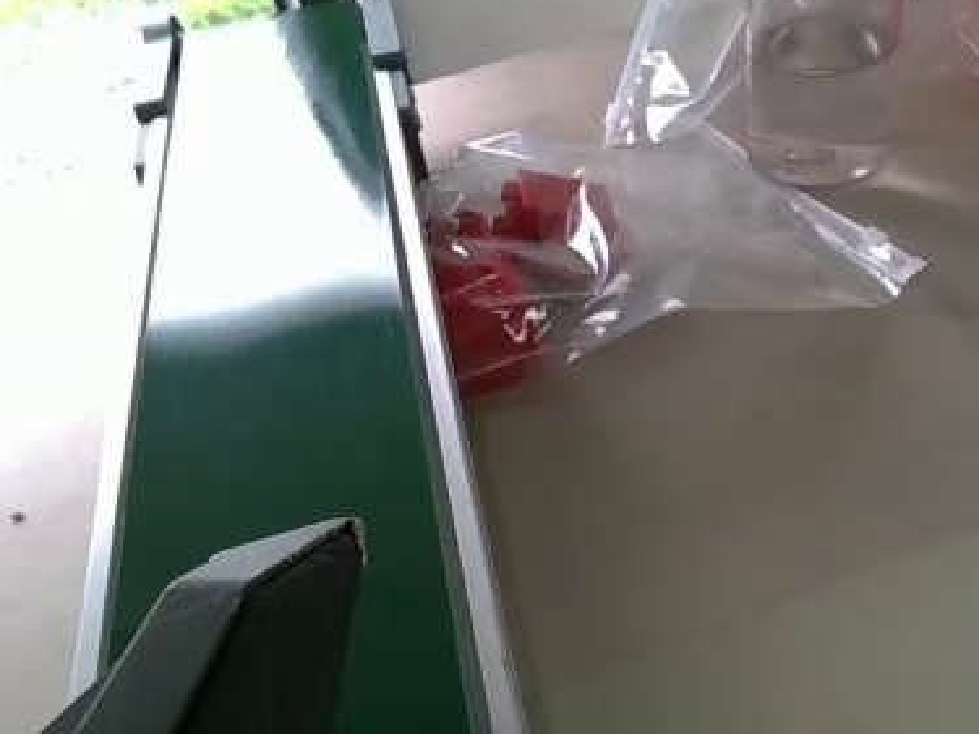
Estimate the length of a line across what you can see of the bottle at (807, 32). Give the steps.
True size ≈ 5.7 cm
Endpoints: (747, 32), (901, 32)
Apparent size = 901 − 747 = 154 px
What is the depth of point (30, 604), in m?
0.30
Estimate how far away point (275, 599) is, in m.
0.08
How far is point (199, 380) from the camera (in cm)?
26.4
